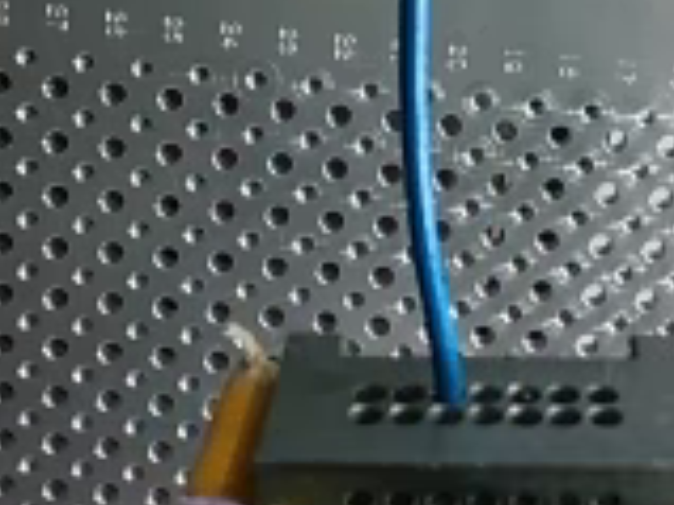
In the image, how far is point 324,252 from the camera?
474mm

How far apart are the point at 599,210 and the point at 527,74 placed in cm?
5.7

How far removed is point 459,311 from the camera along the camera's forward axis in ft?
1.583

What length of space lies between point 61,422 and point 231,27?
0.169m

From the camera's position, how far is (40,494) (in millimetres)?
518

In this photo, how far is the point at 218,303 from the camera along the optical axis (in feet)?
1.592

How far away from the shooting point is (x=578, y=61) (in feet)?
1.450

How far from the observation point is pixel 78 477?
51.5 centimetres

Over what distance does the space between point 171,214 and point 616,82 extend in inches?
6.64

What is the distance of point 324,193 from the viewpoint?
467 mm

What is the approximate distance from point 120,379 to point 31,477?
56 mm

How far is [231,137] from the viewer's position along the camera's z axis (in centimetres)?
46.3

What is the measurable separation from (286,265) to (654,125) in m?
0.145

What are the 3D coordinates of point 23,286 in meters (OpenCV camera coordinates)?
(-0.115, 0.012, 0.489)

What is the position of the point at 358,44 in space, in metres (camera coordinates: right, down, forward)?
(0.007, -0.073, 0.448)

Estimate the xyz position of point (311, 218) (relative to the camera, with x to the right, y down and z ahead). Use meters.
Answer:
(-0.009, -0.012, 0.471)

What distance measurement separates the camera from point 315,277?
47.8 centimetres
